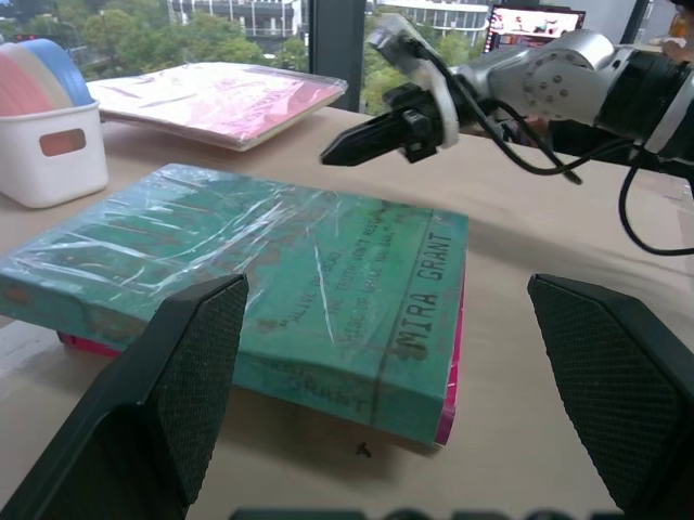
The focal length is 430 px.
Give the depth of the book located at (271, 282) relative to the camera. Tell me briefly.

Roughly 215 mm.

What's the camera depth reading for the point at (149, 329)? Tell me briefly.

Depth: 70 mm.

How much distance lies between the point at (219, 286) and the book located at (271, 282), point to point? Tell me briefly.

Around 128 mm, point to point.

between the point at (617, 438) and the point at (311, 224) which is further from camera
Tell me briefly.

The point at (311, 224) is more distant.

